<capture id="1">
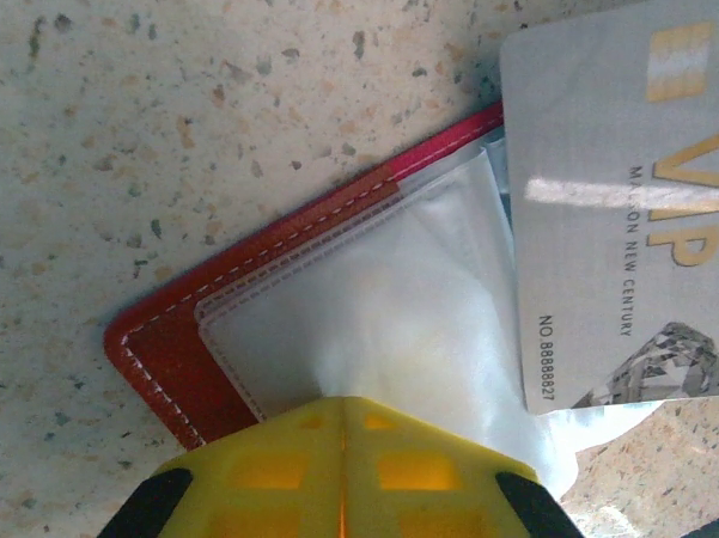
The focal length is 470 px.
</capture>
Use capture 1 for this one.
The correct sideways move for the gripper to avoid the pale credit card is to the left.
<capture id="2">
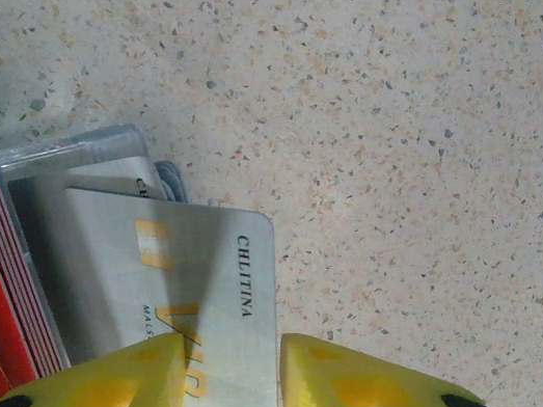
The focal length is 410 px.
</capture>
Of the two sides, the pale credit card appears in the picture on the left.
